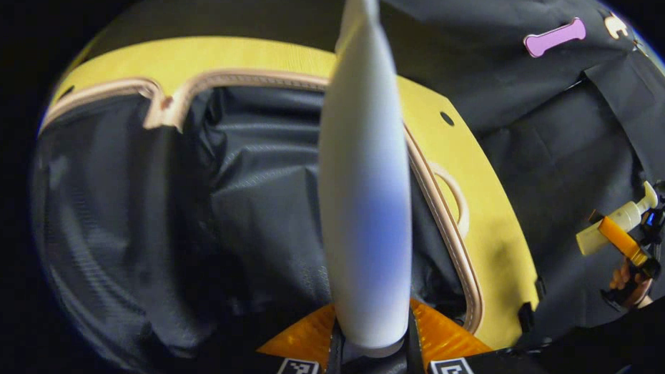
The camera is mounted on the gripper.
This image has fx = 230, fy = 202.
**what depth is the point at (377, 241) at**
0.070 meters

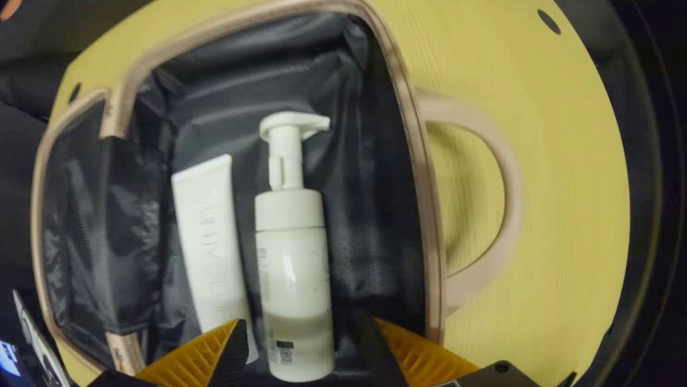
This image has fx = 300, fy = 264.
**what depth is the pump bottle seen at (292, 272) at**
0.150 meters

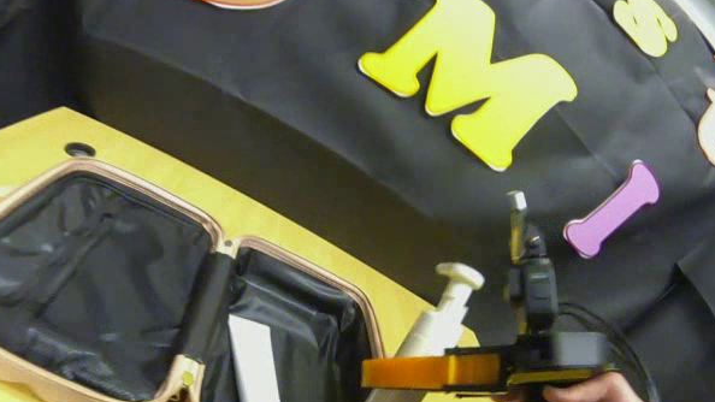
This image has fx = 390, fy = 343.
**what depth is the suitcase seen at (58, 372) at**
0.166 meters

